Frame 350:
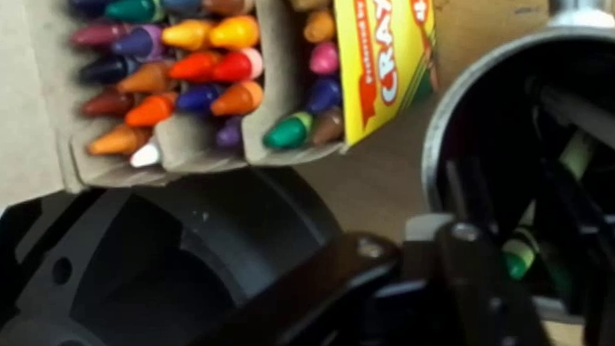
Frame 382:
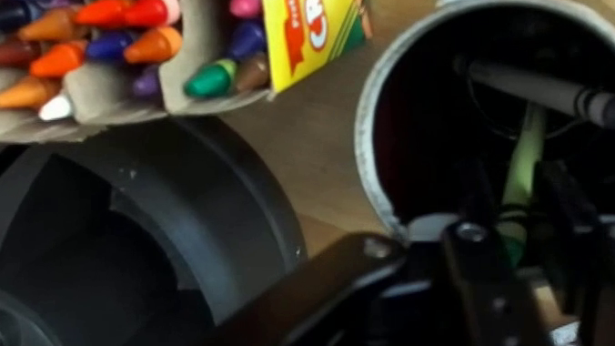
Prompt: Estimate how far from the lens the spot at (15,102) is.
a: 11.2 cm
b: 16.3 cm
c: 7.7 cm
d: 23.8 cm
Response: b

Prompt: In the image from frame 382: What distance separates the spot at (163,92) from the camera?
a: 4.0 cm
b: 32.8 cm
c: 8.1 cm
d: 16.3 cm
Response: d

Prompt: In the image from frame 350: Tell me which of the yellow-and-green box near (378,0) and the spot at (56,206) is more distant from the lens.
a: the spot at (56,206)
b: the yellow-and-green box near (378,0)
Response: a

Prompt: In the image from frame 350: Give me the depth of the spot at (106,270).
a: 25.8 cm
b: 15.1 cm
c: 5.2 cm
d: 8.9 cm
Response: a

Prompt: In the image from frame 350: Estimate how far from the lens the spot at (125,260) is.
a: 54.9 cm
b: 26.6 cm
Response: b

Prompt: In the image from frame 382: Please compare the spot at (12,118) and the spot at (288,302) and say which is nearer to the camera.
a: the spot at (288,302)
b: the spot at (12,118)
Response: a

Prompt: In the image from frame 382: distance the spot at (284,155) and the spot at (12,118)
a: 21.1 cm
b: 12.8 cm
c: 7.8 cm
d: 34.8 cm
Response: b

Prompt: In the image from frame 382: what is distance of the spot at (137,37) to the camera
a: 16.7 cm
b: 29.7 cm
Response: a

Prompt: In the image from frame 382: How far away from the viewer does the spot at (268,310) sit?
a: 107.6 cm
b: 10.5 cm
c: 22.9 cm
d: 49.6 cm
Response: b

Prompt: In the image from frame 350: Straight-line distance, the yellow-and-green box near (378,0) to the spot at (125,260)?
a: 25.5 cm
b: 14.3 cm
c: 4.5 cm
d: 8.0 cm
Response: b

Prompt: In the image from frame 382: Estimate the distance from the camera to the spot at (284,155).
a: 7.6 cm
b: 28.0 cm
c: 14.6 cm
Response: b

